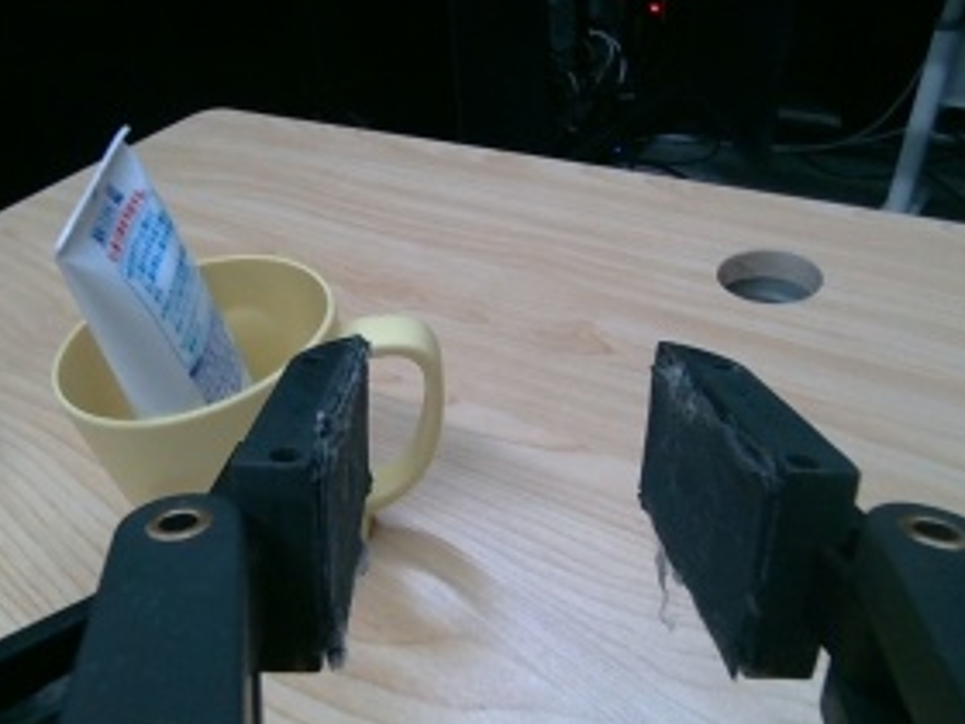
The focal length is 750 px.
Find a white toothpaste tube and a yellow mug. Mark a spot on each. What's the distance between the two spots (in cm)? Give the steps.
White toothpaste tube: at (156, 322), depth ≈ 18.5 cm
Yellow mug: at (160, 453), depth ≈ 20.4 cm
Gap in the image plane ≈ 3.5 cm
Depth gap = 20.4 − 18.5 = 1.9 cm
Straight-line distance = √(gap in the image plane² + depth gap²) = √(3.5² + 1.9²) = 4.0 cm
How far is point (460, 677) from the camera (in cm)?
23.8
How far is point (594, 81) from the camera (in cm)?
176.1
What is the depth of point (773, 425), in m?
0.080
